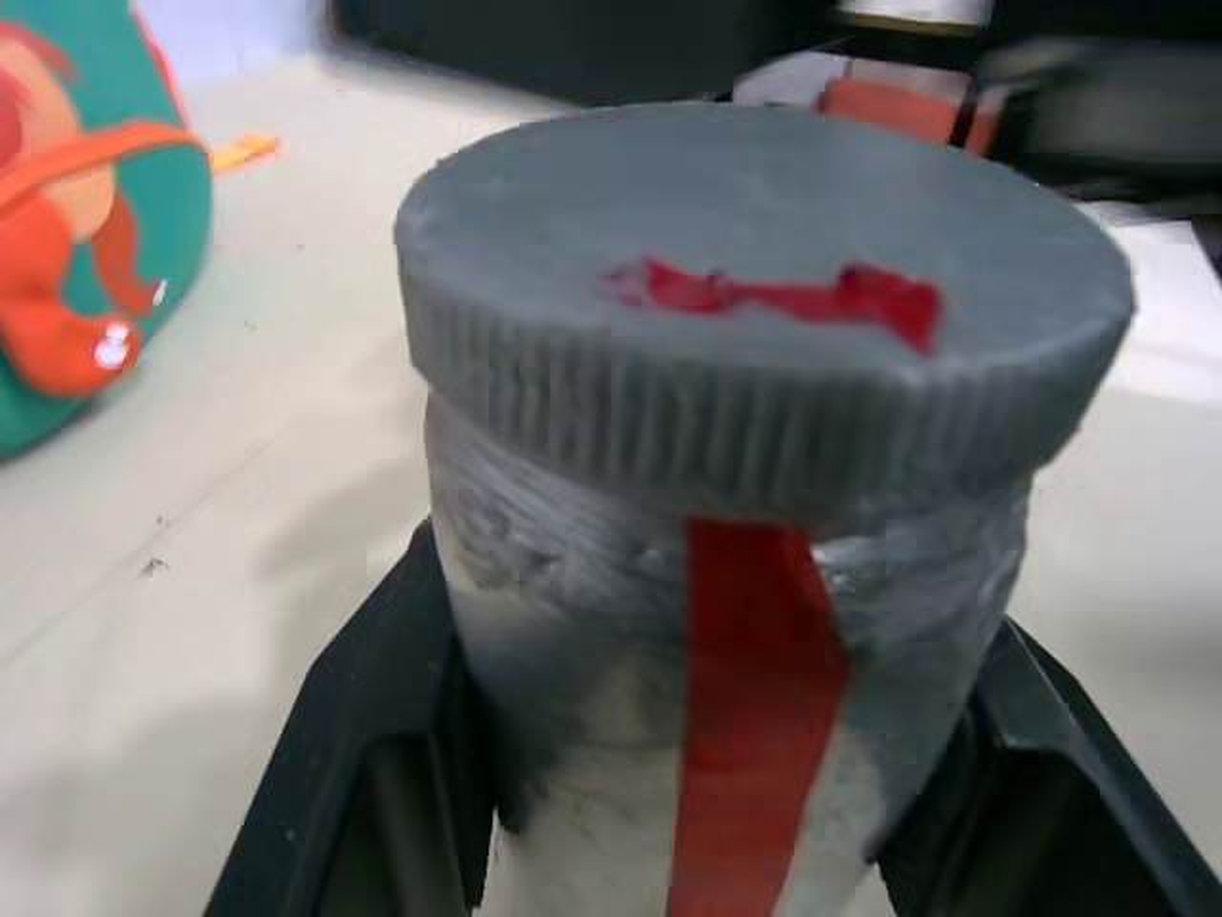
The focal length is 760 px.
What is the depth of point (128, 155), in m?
0.259
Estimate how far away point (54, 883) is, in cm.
16.1
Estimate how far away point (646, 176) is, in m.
0.061
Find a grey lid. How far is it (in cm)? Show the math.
Position in the image: (982, 419)
Endpoints: (401, 284), (1118, 340)
Apparent span = √((1118 − 401)² + (340 − 284)²) = 719 px
Physical span ≈ 5.2 cm
Depth = focal length × physical span / apparent span = 760 × 5.2 / 719 = 5.5 cm
